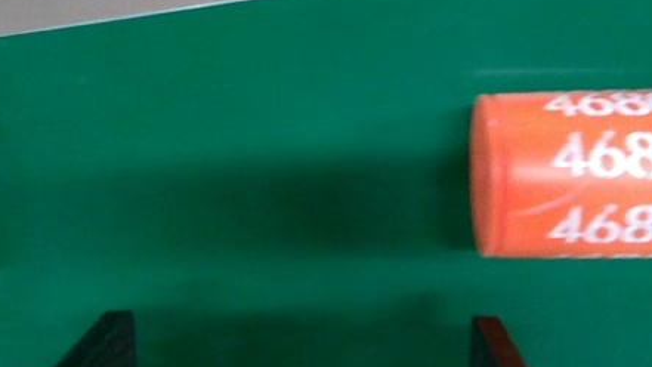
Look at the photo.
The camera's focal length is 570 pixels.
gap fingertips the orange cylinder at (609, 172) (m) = 0.09
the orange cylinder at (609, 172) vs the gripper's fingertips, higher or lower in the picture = higher
